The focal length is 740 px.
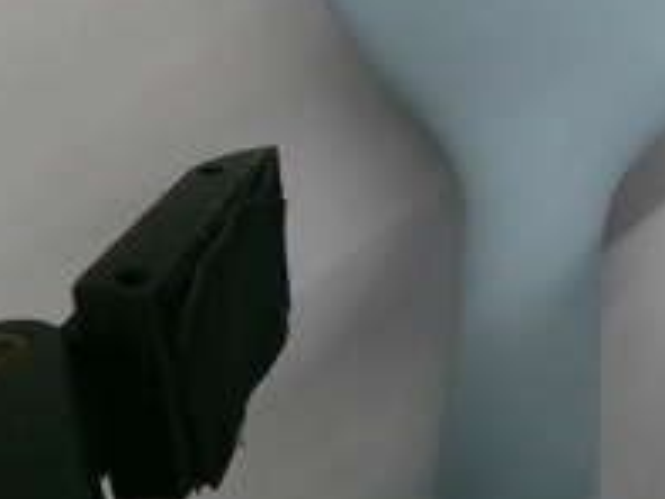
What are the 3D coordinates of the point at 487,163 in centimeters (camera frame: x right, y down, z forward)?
(2.2, -1.2, 10.1)

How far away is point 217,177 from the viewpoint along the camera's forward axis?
3.68 inches

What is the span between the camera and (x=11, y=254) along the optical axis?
14.3 cm

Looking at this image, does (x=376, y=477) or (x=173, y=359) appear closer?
(x=173, y=359)

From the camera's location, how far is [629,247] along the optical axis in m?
0.126

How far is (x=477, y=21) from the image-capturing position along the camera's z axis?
0.318ft

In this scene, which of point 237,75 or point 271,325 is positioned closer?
point 271,325

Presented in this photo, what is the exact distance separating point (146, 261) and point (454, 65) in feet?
0.162

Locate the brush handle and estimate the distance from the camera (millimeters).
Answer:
(524, 352), 96 millimeters

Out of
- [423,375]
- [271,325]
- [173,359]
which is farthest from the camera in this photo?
[423,375]

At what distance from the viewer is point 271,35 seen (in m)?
0.137

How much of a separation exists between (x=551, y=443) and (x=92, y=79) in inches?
4.09

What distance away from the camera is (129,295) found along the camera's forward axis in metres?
0.071

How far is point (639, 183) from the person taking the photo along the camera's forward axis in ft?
0.412

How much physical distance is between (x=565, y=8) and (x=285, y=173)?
0.060 meters

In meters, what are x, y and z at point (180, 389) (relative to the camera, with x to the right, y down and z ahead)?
(-0.014, 0.013, 0.074)

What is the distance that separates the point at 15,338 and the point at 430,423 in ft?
0.246

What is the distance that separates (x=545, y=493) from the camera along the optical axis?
0.086m
